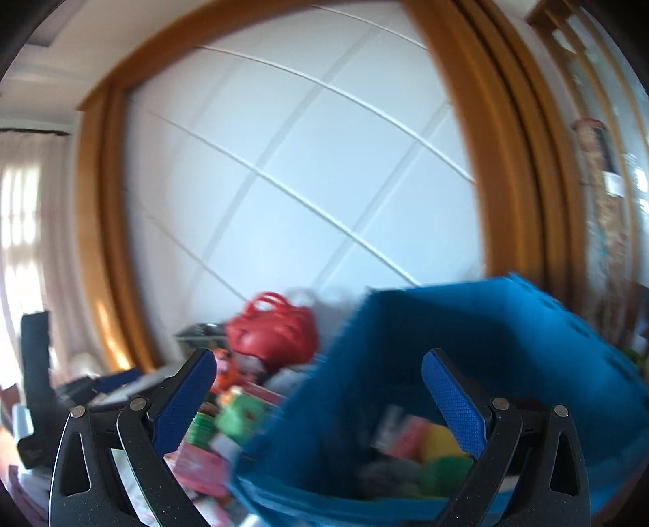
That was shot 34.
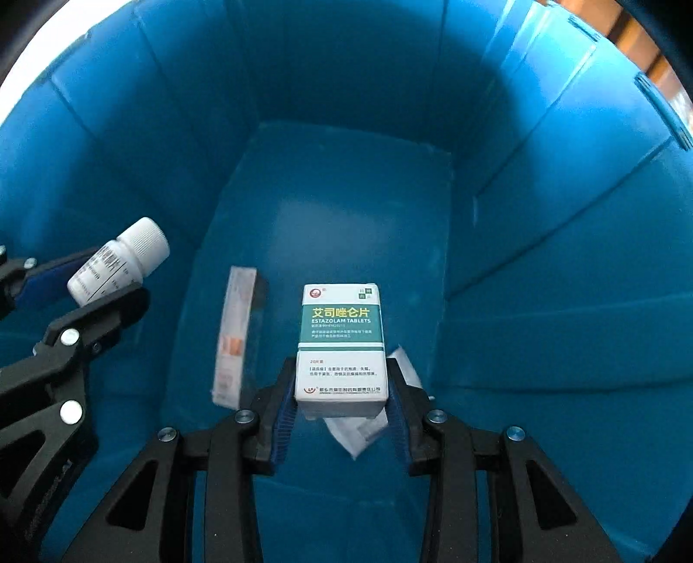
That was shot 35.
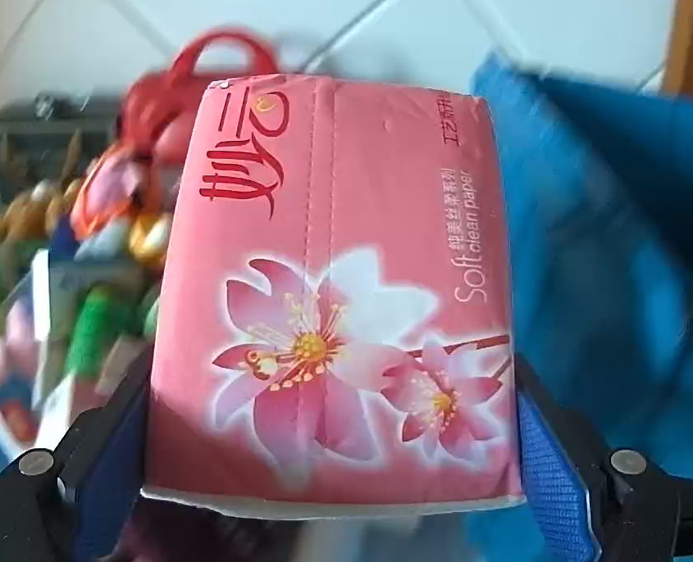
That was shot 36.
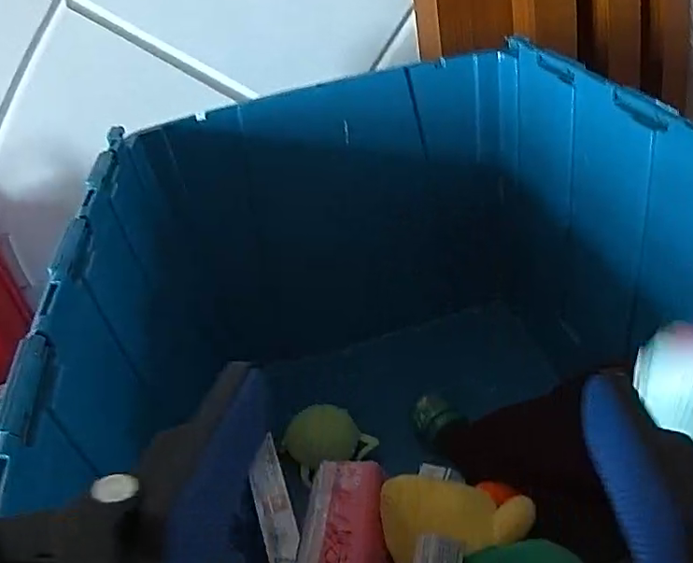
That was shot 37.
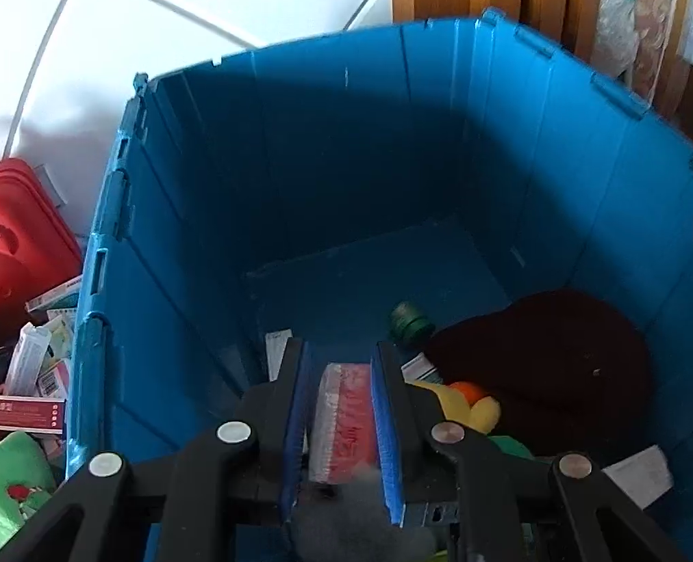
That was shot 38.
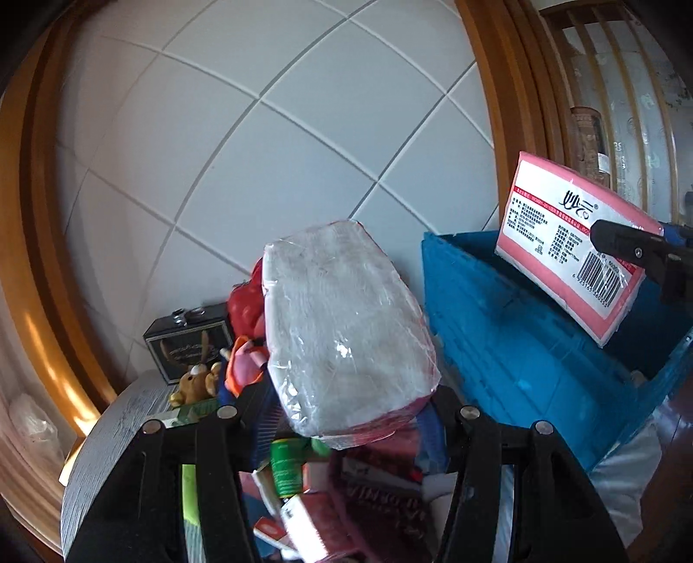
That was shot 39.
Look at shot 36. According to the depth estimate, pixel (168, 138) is 25.1 inches from the camera.
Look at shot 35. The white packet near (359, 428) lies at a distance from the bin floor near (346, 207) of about 10.1 inches.
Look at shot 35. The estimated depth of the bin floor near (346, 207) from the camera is 12.6 inches.
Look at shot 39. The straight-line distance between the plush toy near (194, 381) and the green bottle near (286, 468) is 14.1 inches.
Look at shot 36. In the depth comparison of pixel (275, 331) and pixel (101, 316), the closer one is pixel (275, 331).
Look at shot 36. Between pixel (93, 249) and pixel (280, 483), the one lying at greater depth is pixel (93, 249).
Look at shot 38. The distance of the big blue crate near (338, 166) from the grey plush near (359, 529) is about 15.2 inches.
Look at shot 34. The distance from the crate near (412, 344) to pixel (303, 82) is 38.2 inches.
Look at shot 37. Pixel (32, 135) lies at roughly 24.3 inches from the camera.
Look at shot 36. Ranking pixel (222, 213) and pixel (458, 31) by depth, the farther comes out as pixel (458, 31).
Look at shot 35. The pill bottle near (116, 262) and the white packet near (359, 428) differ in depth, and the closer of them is the pill bottle.
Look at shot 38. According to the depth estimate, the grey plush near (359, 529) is 10.7 inches from the camera.
